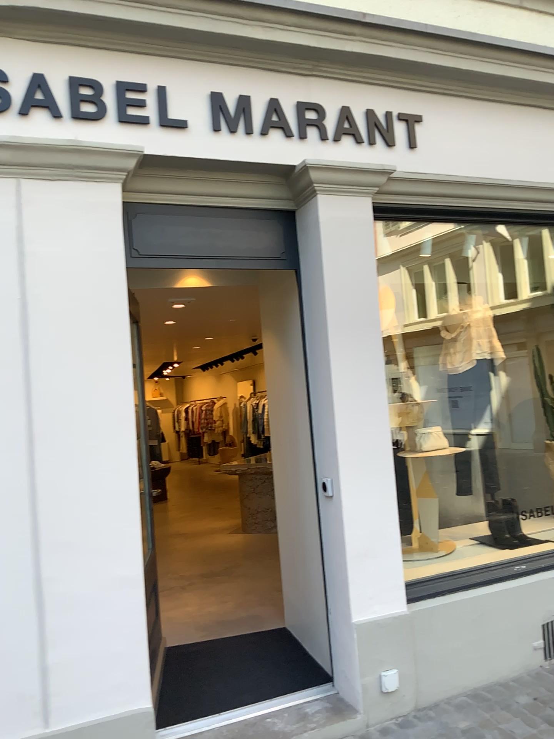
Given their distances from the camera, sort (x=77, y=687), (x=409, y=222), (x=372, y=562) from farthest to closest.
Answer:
(x=409, y=222) > (x=372, y=562) > (x=77, y=687)

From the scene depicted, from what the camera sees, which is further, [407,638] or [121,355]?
[407,638]

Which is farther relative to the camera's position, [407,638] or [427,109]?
[427,109]

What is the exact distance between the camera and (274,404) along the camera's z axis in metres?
3.61

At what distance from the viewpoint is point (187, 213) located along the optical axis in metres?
3.00

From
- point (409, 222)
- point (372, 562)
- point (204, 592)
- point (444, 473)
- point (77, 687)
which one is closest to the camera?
point (77, 687)

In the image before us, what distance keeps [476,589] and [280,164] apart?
2367 mm

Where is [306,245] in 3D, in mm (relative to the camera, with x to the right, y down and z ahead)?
(143, -627, 3162)

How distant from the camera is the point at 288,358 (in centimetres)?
350

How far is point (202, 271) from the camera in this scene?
3.17m

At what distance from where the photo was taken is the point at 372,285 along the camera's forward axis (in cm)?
313

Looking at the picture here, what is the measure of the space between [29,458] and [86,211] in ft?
3.44

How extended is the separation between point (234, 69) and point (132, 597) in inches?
94.8

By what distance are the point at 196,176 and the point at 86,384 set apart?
1.14m

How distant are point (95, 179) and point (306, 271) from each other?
1.13 meters

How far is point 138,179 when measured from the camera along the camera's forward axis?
9.36 feet

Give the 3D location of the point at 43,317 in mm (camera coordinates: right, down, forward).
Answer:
(-951, -202, 2488)

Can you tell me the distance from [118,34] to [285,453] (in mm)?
2257

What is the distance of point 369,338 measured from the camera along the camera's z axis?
3.06m

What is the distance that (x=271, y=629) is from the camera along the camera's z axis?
12.8 feet

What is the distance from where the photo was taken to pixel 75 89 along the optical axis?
261 cm

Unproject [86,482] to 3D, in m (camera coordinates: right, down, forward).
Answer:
(-0.78, 0.47, 2.50)

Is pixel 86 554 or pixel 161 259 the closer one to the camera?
pixel 86 554
